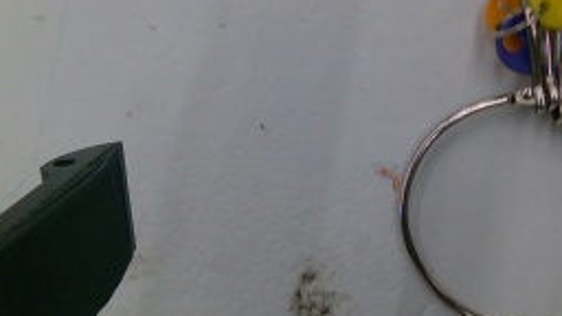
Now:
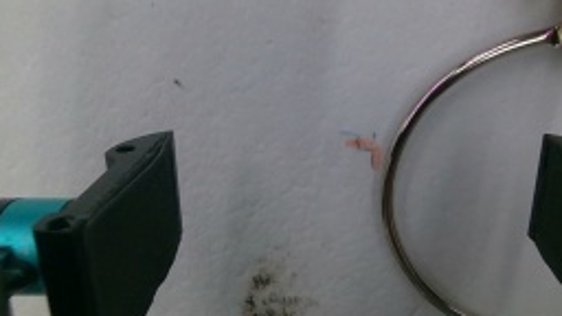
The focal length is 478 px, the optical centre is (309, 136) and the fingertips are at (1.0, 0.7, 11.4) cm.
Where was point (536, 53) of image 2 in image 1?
[505, 111]
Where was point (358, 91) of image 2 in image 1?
[384, 135]
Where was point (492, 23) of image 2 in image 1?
[475, 91]
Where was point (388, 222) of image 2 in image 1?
[404, 232]
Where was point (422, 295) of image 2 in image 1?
[431, 293]
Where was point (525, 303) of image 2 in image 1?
[513, 303]
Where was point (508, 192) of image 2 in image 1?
[492, 211]
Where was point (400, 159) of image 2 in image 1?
[412, 183]
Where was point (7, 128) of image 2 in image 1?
[140, 154]
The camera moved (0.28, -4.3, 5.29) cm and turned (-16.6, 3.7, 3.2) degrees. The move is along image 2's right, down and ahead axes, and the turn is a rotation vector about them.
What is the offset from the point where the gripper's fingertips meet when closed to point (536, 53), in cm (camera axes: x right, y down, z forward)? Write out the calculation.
In image 1: (505, 111)
Lens distortion: small
Without the rotation = (505, 111) rotated by (16.6, -3.7, -3.2) degrees = (475, -42)
Parallax in y = -42 - 53 = -95 px
Pixels from centre = -42 - 136 = -178 px
Depth = (focal length × move down - pixels from centre × move ahead) / parallax = (478 × (-4.3) - (-178) × 5.29) / (-95) = (-2055.4 - (-941.62)) / (-95) = -1113.78 / (-95) = 11.7 cm
Right of the camera = (x - centre x) × depth / focal length = (536 - 309) × 11.7 / 478 = 5.6 cm
Down from the camera = (y - centre y) × depth / focal length = (53 - 136) × 11.7 / 478 = -2.0 cm
From the fingertips = (right, down, depth) - fingertips = (5.6, -2.0, 11.7) - (1.0, 0.7, 11.4) = (4.6, -2.7, 0.3) cm
If I closed now, would that point be between the fingertips? no
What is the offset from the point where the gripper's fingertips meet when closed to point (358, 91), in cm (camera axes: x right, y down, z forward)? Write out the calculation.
In image 1: (384, 135)
Lens distortion: small
Without the rotation = (384, 135) rotated by (16.6, -3.7, -3.2) degrees = (351, -11)
Parallax in y = -11 - 91 = -102 px
Pixels from centre = -11 - 136 = -147 px
Depth = (focal length × move down - pixels from centre × move ahead) / parallax = (478 × (-4.3) - (-147) × 5.29) / (-102) = (-2055.4 - (-777.63)) / (-102) = -1277.77 / (-102) = 12.5 cm
Right of the camera = (x - centre x) × depth / focal length = (358 - 309) × 12.5 / 478 = 1.3 cm
Down from the camera = (y - centre y) × depth / focal length = (91 - 136) × 12.5 / 478 = -1.2 cm
From the fingertips = (right, down, depth) - fingertips = (1.3, -1.2, 12.5) - (1.0, 0.7, 11.4) = (0.3, -1.9, 1.1) cm
If I closed now, would that point be between the fingertips? no
